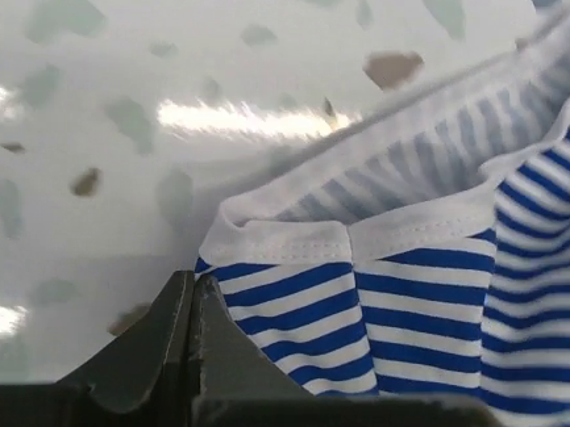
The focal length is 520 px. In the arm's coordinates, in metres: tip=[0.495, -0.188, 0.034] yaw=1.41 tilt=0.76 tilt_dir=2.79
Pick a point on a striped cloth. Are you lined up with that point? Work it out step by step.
Striped cloth: pixel (446, 251)
Where the gripper would land, going straight down: (187, 270)
Offset right in the image ≈ 0.080 m
Offset up in the image ≈ 0.007 m
Image right, in the arm's axes = (cos(yaw), sin(yaw)) = (cos(1.41), sin(1.41)) = (0.160, 0.987)
Image up, in the arm's axes = (-sin(yaw), cos(yaw)) = (-0.987, 0.160)
Move = offset right × image right + offset up × image up = 0.080 × (0.160, 0.987) + 0.007 × (-0.987, 0.160) = (0.006, 0.080) m
New position = tip + move = (0.495, -0.188) + (0.006, 0.080) = (0.501, -0.108) m
Distance to move = √(0.006² + 0.080²) = 0.080 m
Lined up (within 0.02 m)? 0.080 ≥ 0.02, so no
